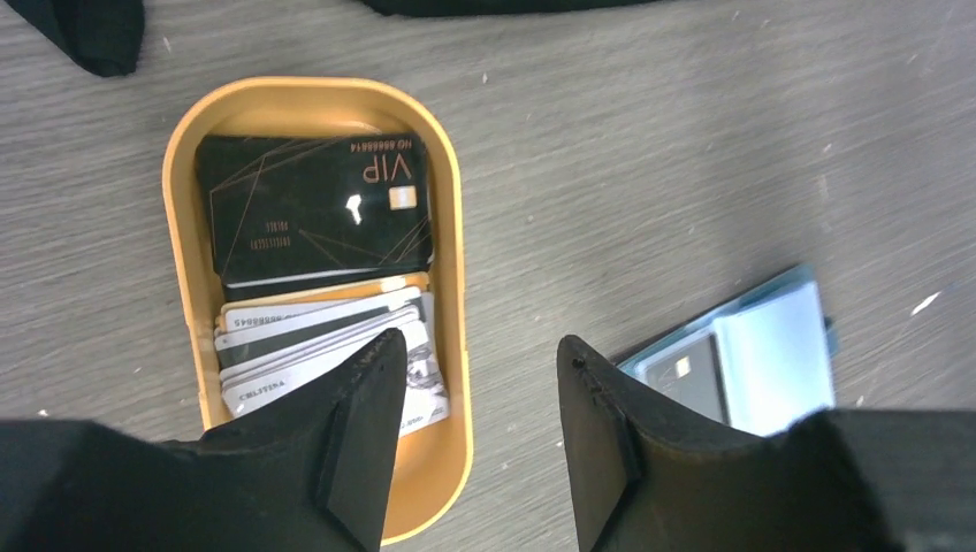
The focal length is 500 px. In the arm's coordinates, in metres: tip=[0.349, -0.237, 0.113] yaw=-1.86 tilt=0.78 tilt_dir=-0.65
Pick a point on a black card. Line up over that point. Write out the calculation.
Black card: at (317, 201)
Where the gripper would land: (426, 296)
Gap right in the picture ≈ -0.044 m
Gap up in the picture ≈ 0.041 m
Picture right, in the arm's axes = (cos(yaw), sin(yaw)) = (cos(-1.86), sin(-1.86)) = (-0.285, -0.958)
Picture up, in the arm's axes = (-sin(yaw), cos(yaw)) = (0.958, -0.285)
Move = gap right × picture right + gap up × picture up = -0.044 × (-0.285, -0.958) + 0.041 × (0.958, -0.285) = (0.052, 0.030) m
Target = tip + move = (0.349, -0.237) + (0.052, 0.030) = (0.401, -0.207) m
Distance to move = √(0.052² + 0.030²) = 0.060 m
Already lined up (within 0.02 m)? 0.060 ≥ 0.02, so no
